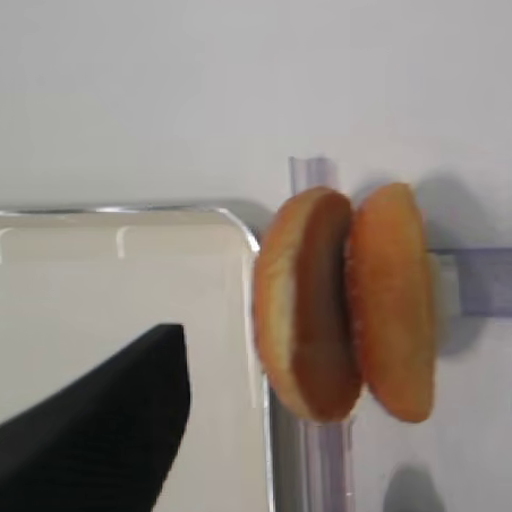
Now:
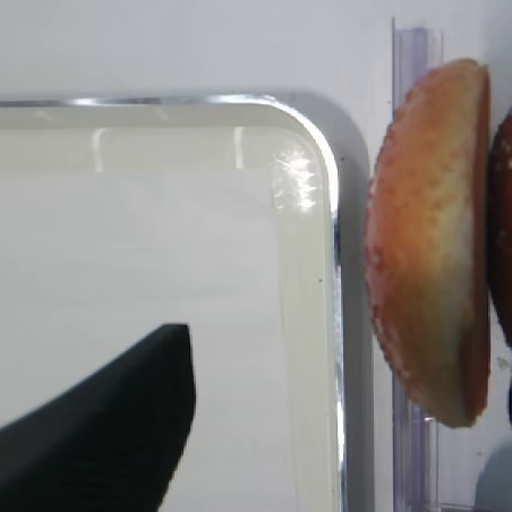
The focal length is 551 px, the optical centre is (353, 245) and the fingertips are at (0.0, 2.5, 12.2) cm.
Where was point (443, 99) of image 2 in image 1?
[289, 214]
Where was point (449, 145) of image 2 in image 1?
[284, 241]
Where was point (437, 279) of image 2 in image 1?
[274, 317]
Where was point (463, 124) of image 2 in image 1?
[295, 228]
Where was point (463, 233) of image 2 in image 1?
[288, 291]
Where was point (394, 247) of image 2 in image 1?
[260, 302]
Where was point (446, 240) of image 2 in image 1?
[278, 295]
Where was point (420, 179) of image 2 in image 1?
[267, 261]
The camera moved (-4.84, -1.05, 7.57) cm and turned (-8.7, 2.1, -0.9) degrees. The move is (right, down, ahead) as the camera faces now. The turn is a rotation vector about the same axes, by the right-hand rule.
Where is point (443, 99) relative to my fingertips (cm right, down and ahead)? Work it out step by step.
Same point in image 1: (289, 214)
Lens distortion: small
Corrected for the turn = (289, 214) rotated by (8.7, -2.1, 0.9) degrees = (268, 127)
Disparity in x = 268 − 443 = -175 px
Pixels from centre = 268 − 353 = -85 px
Depth = (focal length × move right − pixels from centre × move ahead) / disparity = (551 × (-4.84) − (-85) × 7.57) / (-175) = (-2666.84 − (-643.45)) / (-175) = -2023.39 / (-175) = 11.6 cm
Right of the camera = (x − centre x) × depth / focal length = (443 − 353) × 11.6 / 551 = 1.9 cm
Down from the camera = (y − centre y) × depth / focal length = (99 − 245) × 11.6 / 551 = -3.1 cm
Offset = (right, down, depth) − fingertips = (1.9, -3.1, 11.6) − (0.0, 2.5, 12.2) = (1.9, -5.6, -0.6) cm
Would closing now pinch that exact spot? no
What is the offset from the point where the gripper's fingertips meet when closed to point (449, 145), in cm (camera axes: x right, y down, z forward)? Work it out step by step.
Same point in image 1: (284, 241)
Lens distortion: small
Corrected for the turn = (284, 241) rotated by (8.7, -2.1, 0.9) degrees = (263, 155)
Disparity in x = 263 − 449 = -186 px
Pixels from centre = 263 − 353 = -90 px
Depth = (focal length × move right − pixels from centre × move ahead) / disparity = (551 × (-4.84) − (-90) × 7.57) / (-186) = (-2666.84 − (-681.3)) / (-186) = -1985.54 / (-186) = 10.7 cm
Right of the camera = (x − centre x) × depth / focal length = (449 − 353) × 10.7 / 551 = 1.9 cm
Down from the camera = (y − centre y) × depth / focal length = (145 − 245) × 10.7 / 551 = -1.9 cm
Offset = (right, down, depth) − fingertips = (1.9, -1.9, 10.7) − (0.0, 2.5, 12.2) = (1.9, -4.4, -1.5) cm
Would closing now pinch that exact spot? no
